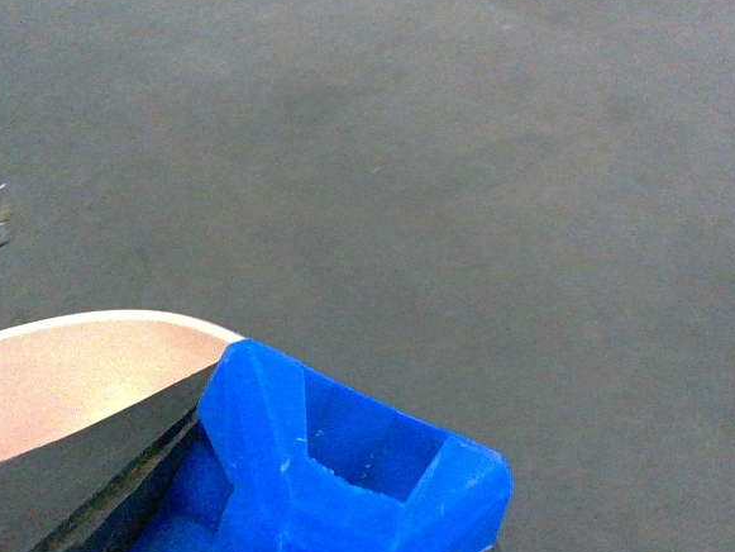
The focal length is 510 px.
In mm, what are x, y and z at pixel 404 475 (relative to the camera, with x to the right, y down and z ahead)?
(6, 31, 77)

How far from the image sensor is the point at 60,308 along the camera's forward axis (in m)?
0.47

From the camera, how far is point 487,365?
393mm

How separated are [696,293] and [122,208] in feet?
1.88

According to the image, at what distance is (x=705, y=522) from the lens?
30.7 cm

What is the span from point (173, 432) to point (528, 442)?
327 millimetres

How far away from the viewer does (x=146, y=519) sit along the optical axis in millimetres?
71

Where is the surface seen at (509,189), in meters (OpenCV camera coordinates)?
(0.144, -0.088, 0.512)

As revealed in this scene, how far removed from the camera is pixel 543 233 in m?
0.47

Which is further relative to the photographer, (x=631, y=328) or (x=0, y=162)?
(x=0, y=162)

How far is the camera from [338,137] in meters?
0.60

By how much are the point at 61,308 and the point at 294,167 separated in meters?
0.28

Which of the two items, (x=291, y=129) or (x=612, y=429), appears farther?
(x=291, y=129)

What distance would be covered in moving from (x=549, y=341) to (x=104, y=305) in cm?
39.8

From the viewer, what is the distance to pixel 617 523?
314 millimetres

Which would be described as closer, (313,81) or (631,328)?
(631,328)

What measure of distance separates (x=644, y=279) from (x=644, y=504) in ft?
0.62

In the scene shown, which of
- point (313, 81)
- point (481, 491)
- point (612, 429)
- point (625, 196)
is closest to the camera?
point (481, 491)

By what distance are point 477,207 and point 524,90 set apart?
213 millimetres

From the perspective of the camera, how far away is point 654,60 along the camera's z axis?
25.10 inches

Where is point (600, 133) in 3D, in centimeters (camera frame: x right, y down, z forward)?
(25.6, -15.7, 55.1)

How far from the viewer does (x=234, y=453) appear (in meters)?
0.07

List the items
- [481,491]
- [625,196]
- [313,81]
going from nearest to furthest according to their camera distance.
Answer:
[481,491]
[625,196]
[313,81]
